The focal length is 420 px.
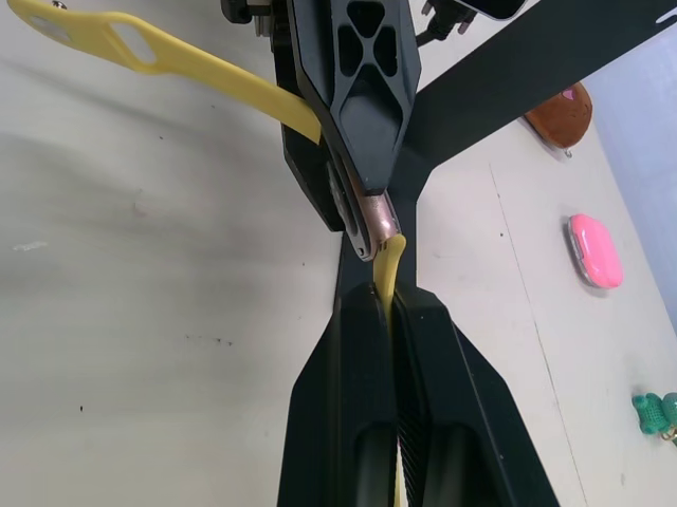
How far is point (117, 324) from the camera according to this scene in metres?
0.140

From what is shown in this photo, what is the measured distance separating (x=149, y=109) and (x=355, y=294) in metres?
0.145

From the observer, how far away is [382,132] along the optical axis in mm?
94

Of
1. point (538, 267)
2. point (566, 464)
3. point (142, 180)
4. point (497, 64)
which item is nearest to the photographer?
point (142, 180)

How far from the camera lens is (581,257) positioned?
408 millimetres

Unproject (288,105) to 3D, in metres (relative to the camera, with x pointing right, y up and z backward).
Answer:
(-0.011, 0.033, -0.093)

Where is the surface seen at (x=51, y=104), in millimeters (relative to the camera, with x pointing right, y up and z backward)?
(-105, 55, -153)

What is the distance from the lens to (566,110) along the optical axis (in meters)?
0.474

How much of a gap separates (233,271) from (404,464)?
0.399 feet

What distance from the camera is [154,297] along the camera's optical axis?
0.497 feet

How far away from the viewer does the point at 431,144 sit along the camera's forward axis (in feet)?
0.874

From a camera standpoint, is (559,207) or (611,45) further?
(559,207)

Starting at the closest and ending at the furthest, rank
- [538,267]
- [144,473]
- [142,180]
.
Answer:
[144,473], [142,180], [538,267]

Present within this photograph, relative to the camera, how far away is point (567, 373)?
0.328m

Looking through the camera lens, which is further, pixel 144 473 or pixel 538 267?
pixel 538 267

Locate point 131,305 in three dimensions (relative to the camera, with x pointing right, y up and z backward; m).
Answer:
(-0.071, -0.018, -0.145)

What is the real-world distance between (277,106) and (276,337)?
0.355 ft

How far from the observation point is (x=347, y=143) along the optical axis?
0.295 ft

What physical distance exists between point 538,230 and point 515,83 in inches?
8.22

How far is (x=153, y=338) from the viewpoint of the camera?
0.478ft

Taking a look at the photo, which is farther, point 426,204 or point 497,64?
point 426,204

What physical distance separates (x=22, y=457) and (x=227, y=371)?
0.208 ft
